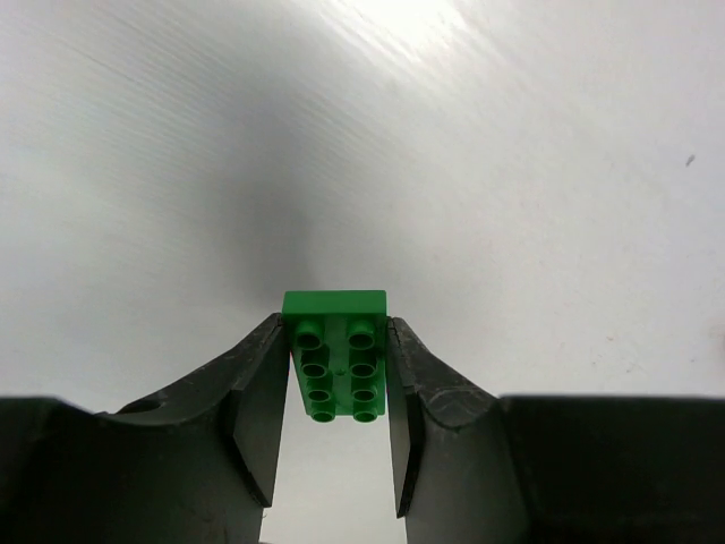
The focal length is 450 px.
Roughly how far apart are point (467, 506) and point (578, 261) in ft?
0.758

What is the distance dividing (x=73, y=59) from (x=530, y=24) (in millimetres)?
186

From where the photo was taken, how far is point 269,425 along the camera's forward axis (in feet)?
0.362

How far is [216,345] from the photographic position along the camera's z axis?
25.5cm

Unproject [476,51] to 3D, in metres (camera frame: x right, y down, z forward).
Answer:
(0.052, -0.095, 0.187)

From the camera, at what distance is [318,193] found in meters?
0.213

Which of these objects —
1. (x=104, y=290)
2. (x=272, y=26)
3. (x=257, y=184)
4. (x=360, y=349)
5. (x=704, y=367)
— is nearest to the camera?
(x=360, y=349)

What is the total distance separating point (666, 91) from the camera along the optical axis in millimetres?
206

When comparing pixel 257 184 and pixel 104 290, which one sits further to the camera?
pixel 104 290

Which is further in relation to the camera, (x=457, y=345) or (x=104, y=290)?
(x=457, y=345)

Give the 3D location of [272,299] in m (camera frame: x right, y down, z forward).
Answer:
(-0.044, 0.013, 0.243)

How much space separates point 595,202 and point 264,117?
0.174 m

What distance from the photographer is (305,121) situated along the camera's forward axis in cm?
19.5

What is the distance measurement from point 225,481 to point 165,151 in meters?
0.162

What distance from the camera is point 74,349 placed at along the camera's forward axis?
24.6 centimetres

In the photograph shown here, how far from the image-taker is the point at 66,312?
9.15 inches

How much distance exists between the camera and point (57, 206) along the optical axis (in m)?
0.202

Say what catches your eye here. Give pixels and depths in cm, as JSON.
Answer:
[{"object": "green brick", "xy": [337, 353], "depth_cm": 14.7}]
